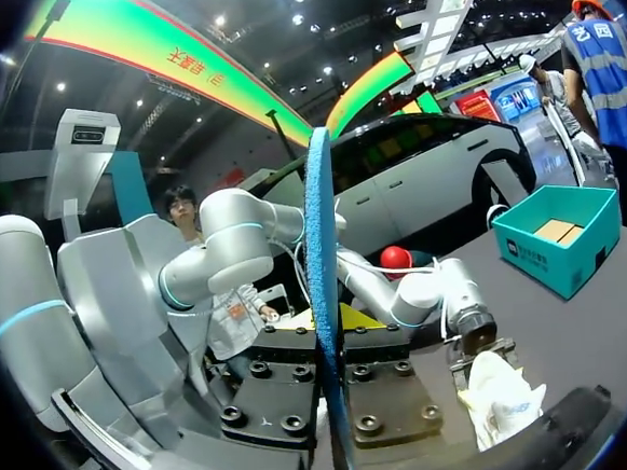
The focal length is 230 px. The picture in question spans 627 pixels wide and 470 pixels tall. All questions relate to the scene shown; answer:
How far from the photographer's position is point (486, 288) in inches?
20.56

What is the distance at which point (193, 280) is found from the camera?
0.430 meters

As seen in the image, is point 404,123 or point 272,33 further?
point 272,33

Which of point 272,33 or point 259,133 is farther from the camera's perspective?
point 259,133

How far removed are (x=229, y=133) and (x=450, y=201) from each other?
6410 millimetres

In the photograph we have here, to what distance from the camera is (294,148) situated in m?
6.557

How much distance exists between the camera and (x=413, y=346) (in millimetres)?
513

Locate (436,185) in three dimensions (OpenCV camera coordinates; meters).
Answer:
(1.367, -0.539, 2.244)

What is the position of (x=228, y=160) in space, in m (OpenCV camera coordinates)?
(-2.631, -2.249, 6.383)

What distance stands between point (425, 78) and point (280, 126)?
5.247 meters

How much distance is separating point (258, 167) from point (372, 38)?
5.332m

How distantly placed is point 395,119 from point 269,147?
4755 millimetres

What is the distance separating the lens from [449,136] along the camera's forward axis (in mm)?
2109

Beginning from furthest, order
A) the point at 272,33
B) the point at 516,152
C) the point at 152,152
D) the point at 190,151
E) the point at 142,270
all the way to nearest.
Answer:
1. the point at 190,151
2. the point at 152,152
3. the point at 272,33
4. the point at 516,152
5. the point at 142,270

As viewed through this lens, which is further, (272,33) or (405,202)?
(272,33)

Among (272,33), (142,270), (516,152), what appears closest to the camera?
(142,270)

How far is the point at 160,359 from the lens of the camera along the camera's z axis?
0.316 meters

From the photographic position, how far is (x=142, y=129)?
161.80 inches

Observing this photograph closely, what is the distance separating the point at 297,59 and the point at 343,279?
6.643 metres

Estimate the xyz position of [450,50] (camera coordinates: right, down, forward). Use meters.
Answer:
(4.574, -6.282, 4.779)

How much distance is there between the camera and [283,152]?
20.867ft

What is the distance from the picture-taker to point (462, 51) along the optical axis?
4659 mm

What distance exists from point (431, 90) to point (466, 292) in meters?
8.281
